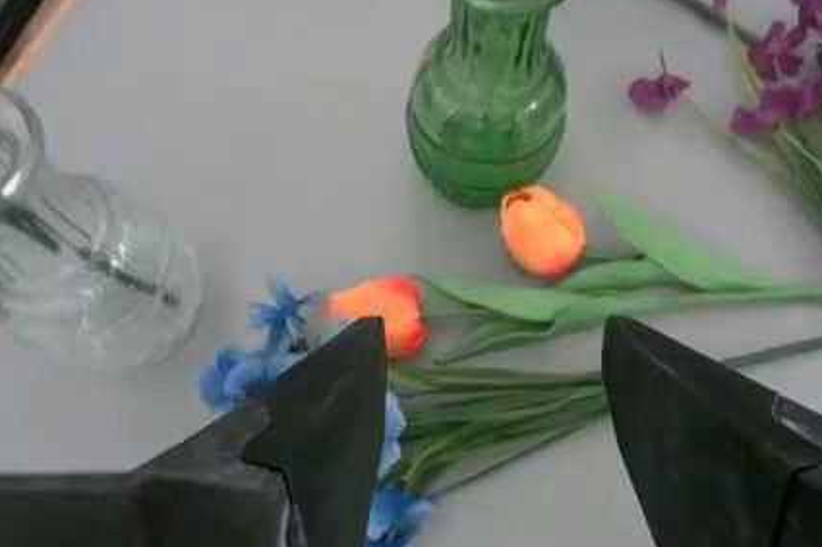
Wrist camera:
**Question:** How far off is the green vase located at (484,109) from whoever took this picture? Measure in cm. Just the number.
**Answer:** 24.7

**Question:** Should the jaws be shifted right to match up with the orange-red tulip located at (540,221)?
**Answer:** yes

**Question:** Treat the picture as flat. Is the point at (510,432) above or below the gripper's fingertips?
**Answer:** below

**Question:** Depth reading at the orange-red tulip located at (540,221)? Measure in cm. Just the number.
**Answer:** 28.0

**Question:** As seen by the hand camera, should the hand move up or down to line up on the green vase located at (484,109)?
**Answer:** up

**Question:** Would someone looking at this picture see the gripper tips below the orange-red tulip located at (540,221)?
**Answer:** yes

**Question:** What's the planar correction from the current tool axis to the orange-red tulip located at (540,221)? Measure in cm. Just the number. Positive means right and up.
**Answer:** (3.5, -3.2)

